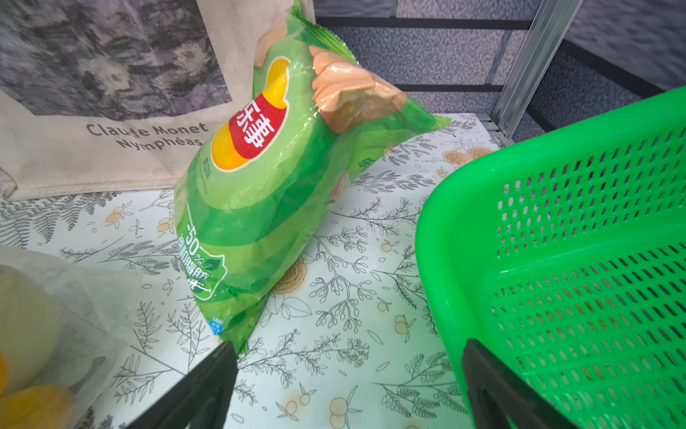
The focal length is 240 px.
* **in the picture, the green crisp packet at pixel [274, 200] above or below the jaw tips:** above
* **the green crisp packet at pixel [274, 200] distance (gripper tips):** 0.086 m
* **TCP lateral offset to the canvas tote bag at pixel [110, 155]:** left 0.255 m
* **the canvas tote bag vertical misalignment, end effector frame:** up 0.027 m
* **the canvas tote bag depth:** 0.257 m
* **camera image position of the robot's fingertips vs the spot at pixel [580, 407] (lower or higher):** higher
